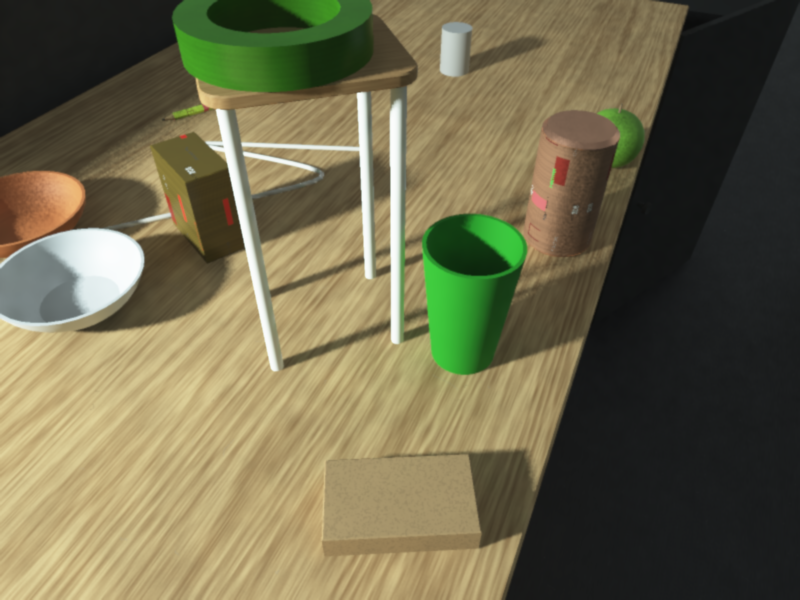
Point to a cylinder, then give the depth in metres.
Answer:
[455, 48], 0.861 metres

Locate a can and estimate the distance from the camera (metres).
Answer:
(569, 181), 0.532 metres

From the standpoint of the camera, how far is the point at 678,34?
1.011 metres

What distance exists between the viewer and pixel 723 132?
143.6cm

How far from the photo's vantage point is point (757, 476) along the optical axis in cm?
128.4

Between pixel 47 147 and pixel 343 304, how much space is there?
45.8 centimetres

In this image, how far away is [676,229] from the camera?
5.224 feet

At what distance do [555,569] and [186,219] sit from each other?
0.943 metres

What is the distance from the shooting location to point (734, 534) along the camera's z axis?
3.913 feet

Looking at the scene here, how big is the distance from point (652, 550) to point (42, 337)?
3.636ft

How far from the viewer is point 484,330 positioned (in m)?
0.446

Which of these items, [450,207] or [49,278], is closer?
[49,278]

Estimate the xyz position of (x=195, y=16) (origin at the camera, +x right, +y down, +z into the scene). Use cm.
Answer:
(-11.4, -15.8, 34.5)

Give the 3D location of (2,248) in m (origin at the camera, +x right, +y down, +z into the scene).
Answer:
(-0.352, -0.046, 0.547)

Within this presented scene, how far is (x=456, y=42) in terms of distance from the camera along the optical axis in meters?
0.855

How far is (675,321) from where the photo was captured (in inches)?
63.47

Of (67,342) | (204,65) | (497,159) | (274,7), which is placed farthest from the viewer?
(497,159)

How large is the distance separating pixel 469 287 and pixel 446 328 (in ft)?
0.170

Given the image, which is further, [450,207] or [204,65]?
[450,207]
